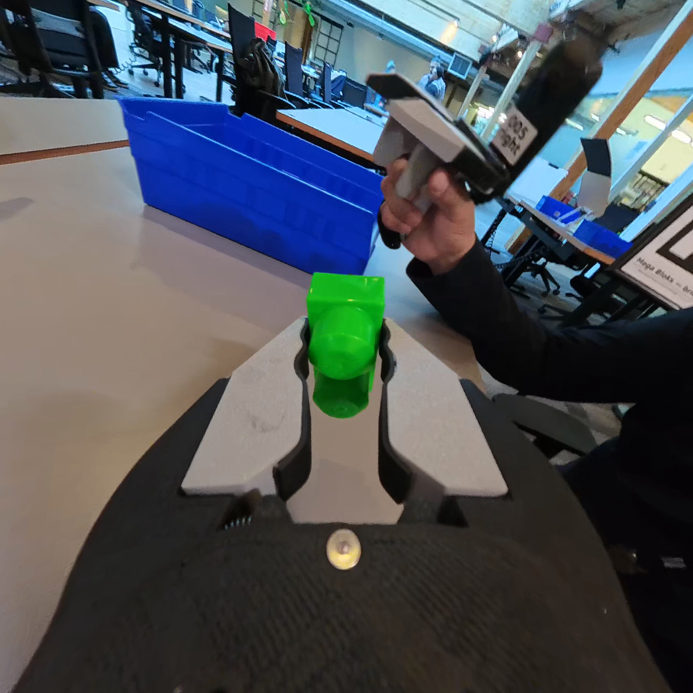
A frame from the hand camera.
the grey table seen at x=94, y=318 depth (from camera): 22.0 centimetres
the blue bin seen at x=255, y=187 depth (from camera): 31.4 centimetres
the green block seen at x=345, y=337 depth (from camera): 10.5 centimetres
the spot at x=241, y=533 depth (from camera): 5.2 centimetres
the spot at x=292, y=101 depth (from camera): 209.8 centimetres
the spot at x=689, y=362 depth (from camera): 32.3 centimetres
